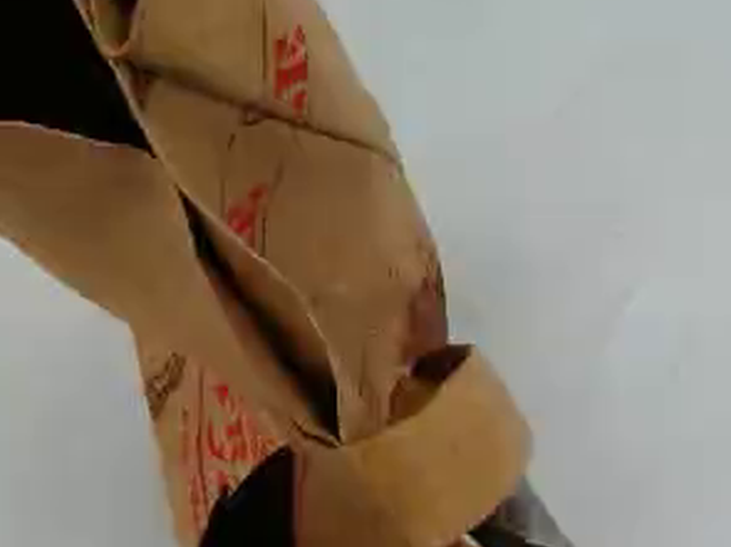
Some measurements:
From the viewpoint of this photo, pixel (534, 112) is 47.3 cm away.
From the viewpoint of this photo, pixel (675, 144) is 48.4 cm away.
From the viewpoint of this photo, pixel (593, 55) is 48.0 cm away.
From the viewpoint of this photo, pixel (605, 535) is 46.2 cm away.
From the viewpoint of this photo, pixel (491, 144) is 46.8 cm away.
From the viewpoint of this photo, pixel (3, 298) is 42.1 cm away.
The image puts pixel (712, 186) at a depth of 48.6 cm.
